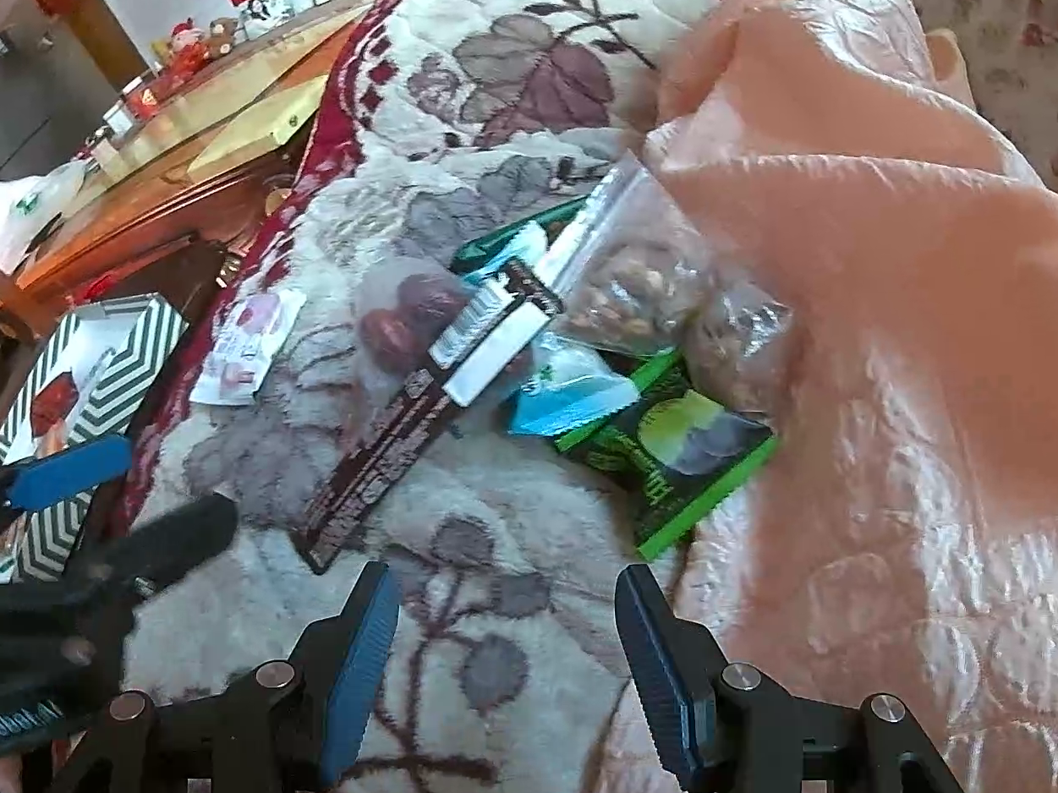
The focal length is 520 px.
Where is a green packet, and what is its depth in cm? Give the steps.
Location: (672, 448)
Edges: (631, 406), (716, 504)
Size in pixels = √((716 - 631)² + (504 - 406)²) = 130 px
True size ≈ 4.6 cm
Depth = focal length × true size / size in pixels = 520 × 4.6 / 130 = 18.4 cm
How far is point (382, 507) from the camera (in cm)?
20.3
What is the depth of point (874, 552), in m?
0.112
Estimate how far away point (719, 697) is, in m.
0.071
